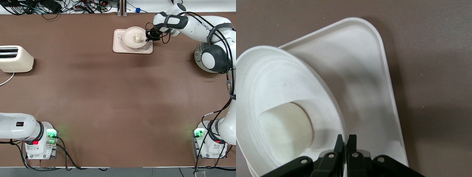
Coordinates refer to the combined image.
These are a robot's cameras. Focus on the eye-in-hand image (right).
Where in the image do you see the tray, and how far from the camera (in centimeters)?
[364, 70], 17.0 centimeters

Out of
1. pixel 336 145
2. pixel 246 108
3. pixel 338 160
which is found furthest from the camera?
pixel 246 108

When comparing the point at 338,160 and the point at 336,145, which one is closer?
the point at 338,160

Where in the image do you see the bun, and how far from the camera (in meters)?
[286, 128], 0.158 meters

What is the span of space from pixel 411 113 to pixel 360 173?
0.093 meters

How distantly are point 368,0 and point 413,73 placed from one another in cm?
8.7

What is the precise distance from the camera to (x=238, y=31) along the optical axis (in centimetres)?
25.9

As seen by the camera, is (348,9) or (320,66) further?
(320,66)

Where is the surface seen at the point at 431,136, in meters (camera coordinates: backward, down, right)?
(-0.156, 0.049, 0.079)

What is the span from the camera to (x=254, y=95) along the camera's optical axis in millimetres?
201

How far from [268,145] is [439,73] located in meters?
0.184

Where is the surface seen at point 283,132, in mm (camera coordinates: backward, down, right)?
(-157, 44, -70)

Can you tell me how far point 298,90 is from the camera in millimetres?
173

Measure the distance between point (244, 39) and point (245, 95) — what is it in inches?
4.47

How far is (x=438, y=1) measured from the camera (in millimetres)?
131

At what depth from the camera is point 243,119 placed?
0.685 feet

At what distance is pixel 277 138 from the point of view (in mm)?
157

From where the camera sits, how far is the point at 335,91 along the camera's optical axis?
0.193 metres

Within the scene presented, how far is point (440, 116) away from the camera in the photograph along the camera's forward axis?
0.488 feet
